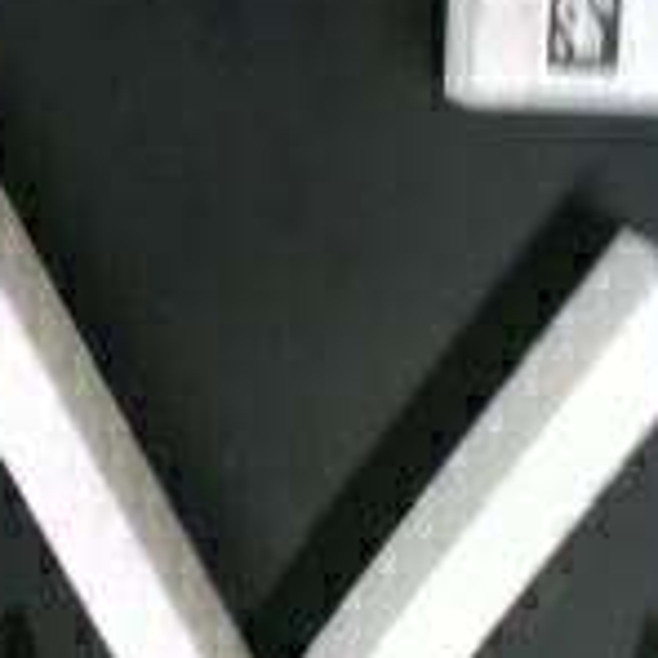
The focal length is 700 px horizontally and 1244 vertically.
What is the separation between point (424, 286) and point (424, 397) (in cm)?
2.2

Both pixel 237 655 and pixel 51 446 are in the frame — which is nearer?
pixel 51 446

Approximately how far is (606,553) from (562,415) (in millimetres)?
57

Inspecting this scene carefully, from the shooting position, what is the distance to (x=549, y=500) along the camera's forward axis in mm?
217

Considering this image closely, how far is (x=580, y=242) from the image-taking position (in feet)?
0.774

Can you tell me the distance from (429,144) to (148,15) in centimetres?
9.2

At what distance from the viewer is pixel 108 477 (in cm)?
20.8

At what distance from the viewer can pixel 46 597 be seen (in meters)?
0.240

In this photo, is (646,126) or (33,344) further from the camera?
(646,126)

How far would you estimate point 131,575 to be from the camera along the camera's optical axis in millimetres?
211

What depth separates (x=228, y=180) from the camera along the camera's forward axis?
0.225m

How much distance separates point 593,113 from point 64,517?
18.0 cm

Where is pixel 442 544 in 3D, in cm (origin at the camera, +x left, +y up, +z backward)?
(-3.5, -3.8, -22.3)

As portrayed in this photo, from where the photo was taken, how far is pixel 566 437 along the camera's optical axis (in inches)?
8.44

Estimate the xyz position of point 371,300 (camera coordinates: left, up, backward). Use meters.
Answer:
(-0.014, 0.005, -0.234)

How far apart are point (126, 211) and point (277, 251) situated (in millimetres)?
49

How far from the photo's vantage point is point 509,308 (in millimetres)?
237

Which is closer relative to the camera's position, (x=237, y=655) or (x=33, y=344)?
(x=33, y=344)

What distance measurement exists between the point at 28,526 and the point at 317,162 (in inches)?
4.74

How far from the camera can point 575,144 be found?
9.12 inches

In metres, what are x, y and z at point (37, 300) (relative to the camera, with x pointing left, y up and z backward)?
(0.090, 0.005, -0.213)
